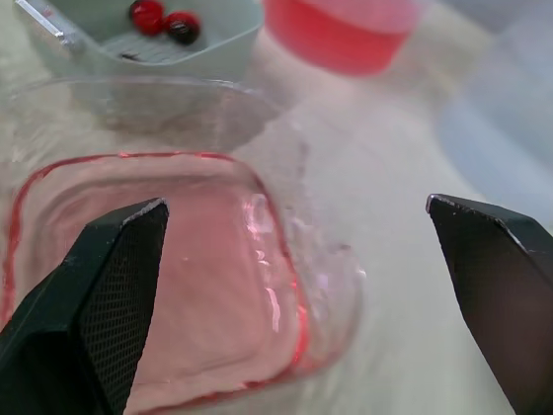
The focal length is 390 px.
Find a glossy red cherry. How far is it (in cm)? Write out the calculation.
Location: (144, 12)
Edge pixels: (129, 16), (162, 16)
Apparent span = 162 - 129 = 33 px
Physical span ~ 2.7 cm
Distance = focal length * physical span / apparent span = 390 * 2.7 / 33 = 31.9 cm
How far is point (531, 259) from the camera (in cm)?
6.4
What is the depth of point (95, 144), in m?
0.24
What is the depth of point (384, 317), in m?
0.23
